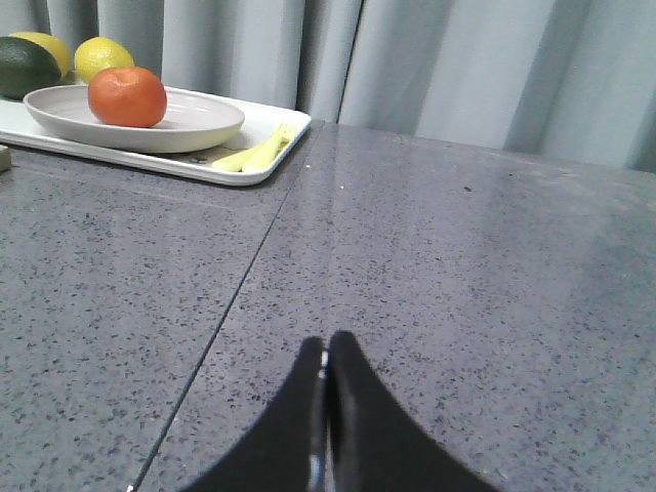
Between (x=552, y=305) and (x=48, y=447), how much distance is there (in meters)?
0.281

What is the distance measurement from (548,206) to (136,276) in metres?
0.390

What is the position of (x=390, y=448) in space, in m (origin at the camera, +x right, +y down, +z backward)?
(0.009, 0.029, -0.070)

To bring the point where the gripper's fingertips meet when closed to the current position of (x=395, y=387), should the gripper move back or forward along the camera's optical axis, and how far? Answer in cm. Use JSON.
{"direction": "forward", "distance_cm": 11.6}

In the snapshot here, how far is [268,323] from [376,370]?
2.39 inches

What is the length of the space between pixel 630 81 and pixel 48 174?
0.669m

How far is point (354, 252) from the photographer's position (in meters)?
0.347

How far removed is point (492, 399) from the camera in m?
0.235

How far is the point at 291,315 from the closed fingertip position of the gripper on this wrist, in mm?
156

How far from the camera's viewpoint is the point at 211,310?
26.5cm

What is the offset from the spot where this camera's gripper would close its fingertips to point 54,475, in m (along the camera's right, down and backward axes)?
(-0.094, 0.049, -0.054)

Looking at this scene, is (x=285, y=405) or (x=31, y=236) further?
(x=31, y=236)

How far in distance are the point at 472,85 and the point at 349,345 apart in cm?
63.3

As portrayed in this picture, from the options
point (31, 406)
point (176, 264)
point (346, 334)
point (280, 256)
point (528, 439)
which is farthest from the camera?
point (280, 256)

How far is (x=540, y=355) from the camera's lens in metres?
0.271

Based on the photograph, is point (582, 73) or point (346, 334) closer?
point (346, 334)

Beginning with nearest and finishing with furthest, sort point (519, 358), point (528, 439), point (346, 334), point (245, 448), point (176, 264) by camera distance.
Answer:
point (245, 448) → point (346, 334) → point (528, 439) → point (519, 358) → point (176, 264)

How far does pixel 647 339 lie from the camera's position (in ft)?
0.986

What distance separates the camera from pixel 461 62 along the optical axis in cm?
65.9

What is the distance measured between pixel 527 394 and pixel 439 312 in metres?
0.068

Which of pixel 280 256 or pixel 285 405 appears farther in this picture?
pixel 280 256

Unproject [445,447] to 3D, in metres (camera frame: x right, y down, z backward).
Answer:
(0.049, 0.086, -0.206)

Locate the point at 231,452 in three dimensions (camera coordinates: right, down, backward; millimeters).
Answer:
(-13, 30, -70)

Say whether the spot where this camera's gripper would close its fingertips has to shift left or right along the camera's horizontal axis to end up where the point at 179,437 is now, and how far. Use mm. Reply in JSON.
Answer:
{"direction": "left", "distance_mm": 58}

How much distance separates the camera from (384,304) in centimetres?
29.3

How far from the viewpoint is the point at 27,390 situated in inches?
7.95

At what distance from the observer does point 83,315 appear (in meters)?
0.247
